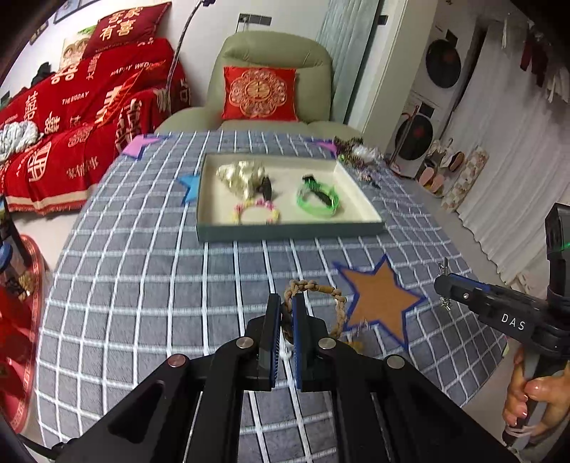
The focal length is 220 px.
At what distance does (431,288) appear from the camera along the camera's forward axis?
0.996 ft

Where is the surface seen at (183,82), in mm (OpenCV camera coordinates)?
(-744, -1158, 1125)

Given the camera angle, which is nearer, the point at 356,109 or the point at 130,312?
the point at 130,312

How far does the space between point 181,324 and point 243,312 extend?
70 millimetres

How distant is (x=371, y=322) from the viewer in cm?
24.7

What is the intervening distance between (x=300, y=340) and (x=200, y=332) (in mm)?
165

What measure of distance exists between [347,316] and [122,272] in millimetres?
288

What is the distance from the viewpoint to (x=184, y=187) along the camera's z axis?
35.3 centimetres

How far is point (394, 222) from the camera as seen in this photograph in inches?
16.00

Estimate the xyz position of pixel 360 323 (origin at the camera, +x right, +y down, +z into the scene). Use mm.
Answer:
(88, 96, 244)

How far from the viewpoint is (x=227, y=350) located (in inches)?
2.66

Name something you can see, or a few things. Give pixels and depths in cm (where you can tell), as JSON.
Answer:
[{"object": "pink bead bracelet", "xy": [257, 210]}, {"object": "pale bow clip", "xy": [242, 175], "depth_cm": 34.0}, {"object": "grey tray", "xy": [285, 232], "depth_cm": 29.8}, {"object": "tan braided rope bracelet", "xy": [340, 303]}, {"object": "green armchair", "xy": [313, 89], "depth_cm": 111.2}, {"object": "green bangle", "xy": [317, 199]}]

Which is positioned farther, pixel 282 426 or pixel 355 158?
pixel 355 158

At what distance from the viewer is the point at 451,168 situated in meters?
1.706

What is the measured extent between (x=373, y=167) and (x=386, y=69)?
0.960 metres

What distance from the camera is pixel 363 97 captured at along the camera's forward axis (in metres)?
1.147

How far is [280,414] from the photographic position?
0.527 feet
